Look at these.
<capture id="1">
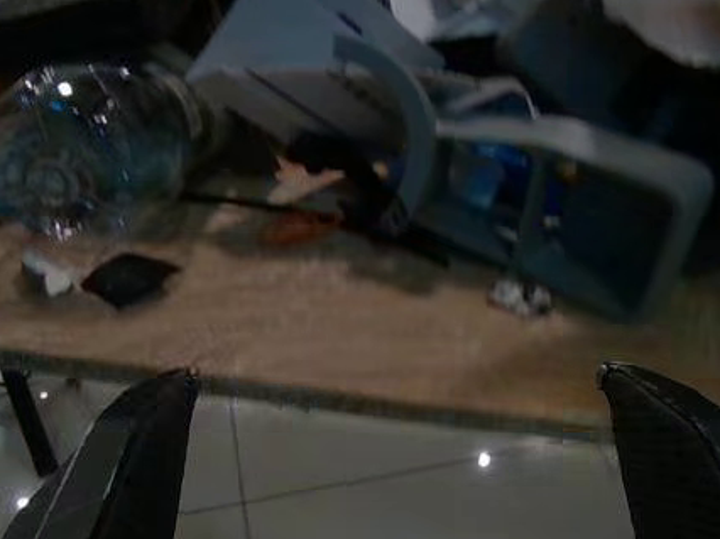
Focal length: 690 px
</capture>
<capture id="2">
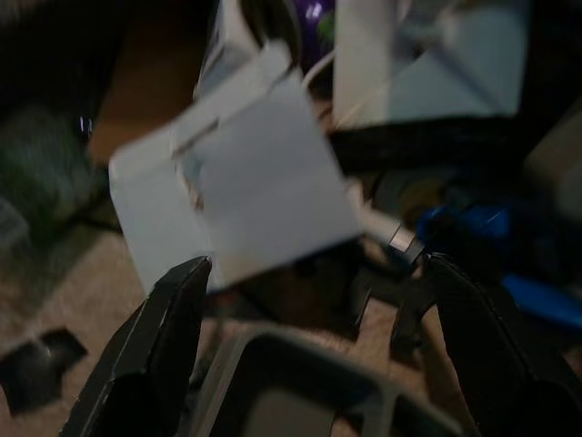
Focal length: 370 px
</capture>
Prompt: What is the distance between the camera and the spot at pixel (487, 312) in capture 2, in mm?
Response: 79 mm

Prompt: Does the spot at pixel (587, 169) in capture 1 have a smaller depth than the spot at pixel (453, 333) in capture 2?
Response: no

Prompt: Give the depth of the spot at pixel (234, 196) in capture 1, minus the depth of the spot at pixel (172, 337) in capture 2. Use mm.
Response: 180 mm

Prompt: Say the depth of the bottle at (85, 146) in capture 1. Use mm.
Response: 216 mm

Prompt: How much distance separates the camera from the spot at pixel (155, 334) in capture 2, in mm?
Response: 72 mm

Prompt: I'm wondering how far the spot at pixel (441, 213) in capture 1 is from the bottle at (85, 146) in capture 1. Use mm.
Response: 115 mm

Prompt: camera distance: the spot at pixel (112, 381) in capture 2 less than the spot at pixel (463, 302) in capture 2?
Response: yes

